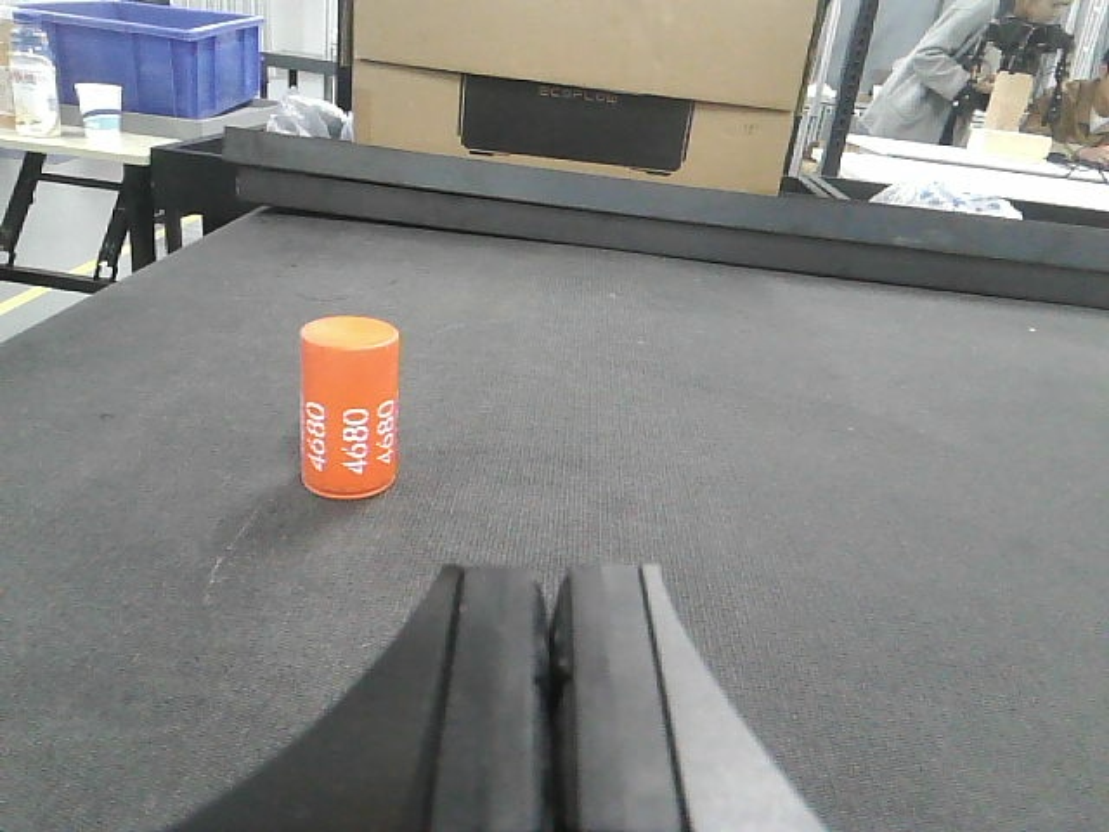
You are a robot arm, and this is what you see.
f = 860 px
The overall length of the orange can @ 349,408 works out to 0.1 m.
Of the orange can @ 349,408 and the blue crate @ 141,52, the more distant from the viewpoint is the blue crate.
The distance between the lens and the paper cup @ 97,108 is 1.5 m.
